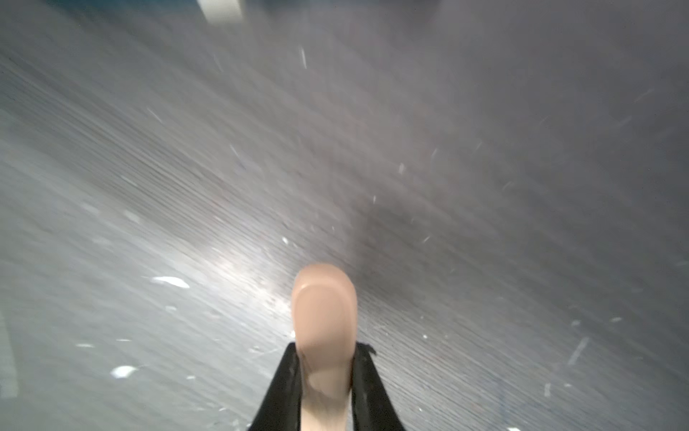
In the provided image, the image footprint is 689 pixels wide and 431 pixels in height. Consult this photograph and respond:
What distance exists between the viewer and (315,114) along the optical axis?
0.396 ft

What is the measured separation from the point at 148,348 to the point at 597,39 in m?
0.277

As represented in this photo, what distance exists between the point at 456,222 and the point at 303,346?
0.311 feet

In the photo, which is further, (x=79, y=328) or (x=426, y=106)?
(x=79, y=328)

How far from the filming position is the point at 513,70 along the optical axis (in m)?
0.115

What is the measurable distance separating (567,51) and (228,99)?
16.4 centimetres

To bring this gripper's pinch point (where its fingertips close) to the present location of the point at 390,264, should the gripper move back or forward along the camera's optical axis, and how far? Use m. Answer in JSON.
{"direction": "forward", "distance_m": 0.034}

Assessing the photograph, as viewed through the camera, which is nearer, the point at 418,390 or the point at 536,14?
the point at 536,14

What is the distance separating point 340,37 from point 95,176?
0.144m

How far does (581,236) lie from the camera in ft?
0.407

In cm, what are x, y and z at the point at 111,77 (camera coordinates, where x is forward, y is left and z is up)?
(12.1, 11.3, 6.6)

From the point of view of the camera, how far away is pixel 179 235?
5.17 inches

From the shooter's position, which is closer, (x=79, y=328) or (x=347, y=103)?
(x=347, y=103)

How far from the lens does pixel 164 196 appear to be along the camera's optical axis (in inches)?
5.07

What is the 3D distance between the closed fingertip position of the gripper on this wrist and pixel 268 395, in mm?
32

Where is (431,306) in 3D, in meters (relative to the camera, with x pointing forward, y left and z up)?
(0.131, -0.053, -0.045)

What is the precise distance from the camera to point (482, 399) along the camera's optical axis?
0.452 feet

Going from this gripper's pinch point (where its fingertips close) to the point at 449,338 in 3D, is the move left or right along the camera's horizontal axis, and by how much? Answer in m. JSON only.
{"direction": "right", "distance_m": 0.064}

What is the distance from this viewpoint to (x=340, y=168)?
12.4 cm

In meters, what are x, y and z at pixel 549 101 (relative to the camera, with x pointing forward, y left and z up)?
(0.116, -0.105, 0.052)

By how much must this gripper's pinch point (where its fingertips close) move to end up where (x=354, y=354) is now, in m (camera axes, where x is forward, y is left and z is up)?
(-0.014, -0.006, 0.007)

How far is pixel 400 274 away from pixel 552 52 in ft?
0.404

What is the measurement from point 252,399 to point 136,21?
19.8 centimetres

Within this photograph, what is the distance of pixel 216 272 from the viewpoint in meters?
0.133

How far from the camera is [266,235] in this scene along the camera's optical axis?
0.130m
